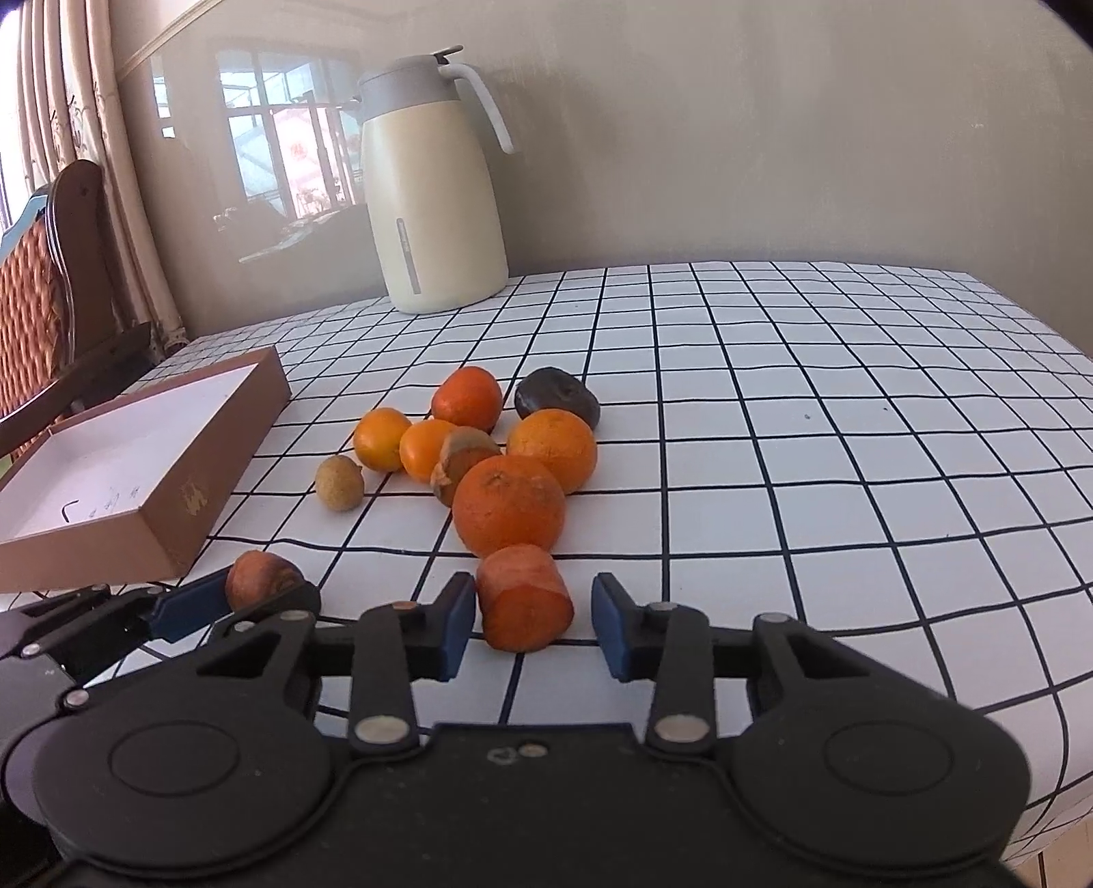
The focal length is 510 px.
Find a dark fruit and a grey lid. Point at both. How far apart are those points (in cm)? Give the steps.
Dark fruit: at (548, 386), depth ≈ 25.5 cm
Grey lid: at (411, 81), depth ≈ 37.1 cm
Gap in the image plane ≈ 34.6 cm
Depth gap = 37.1 - 25.5 = 11.6 cm
Total distance = √(gap in the image plane² + depth gap²) = √(34.6² + 11.6²) = 36.5 cm
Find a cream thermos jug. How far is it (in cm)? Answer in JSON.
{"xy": [427, 177], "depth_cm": 42.1}
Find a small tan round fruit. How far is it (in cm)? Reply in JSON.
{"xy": [339, 482], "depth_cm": 23.2}
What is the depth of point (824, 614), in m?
0.149
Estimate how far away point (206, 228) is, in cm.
61.8
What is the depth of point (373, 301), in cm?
59.8
